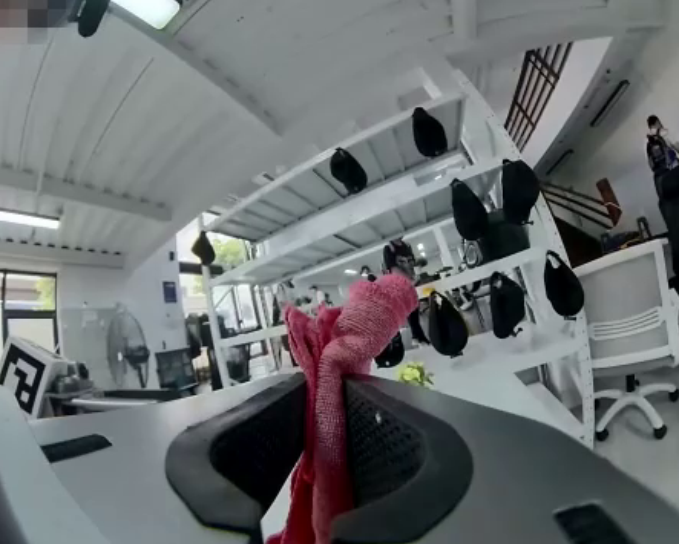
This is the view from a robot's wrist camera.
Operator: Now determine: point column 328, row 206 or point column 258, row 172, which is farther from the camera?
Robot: Point column 258, row 172.
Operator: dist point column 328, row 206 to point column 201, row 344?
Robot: Approx. 408 centimetres.
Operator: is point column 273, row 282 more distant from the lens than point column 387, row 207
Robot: Yes.
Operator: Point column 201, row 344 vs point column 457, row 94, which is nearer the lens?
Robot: Point column 457, row 94.
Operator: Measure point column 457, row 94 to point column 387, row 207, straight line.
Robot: Approx. 72 centimetres.
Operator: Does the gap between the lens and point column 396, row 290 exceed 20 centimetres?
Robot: No.
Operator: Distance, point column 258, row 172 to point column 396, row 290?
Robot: Approx. 254 centimetres.
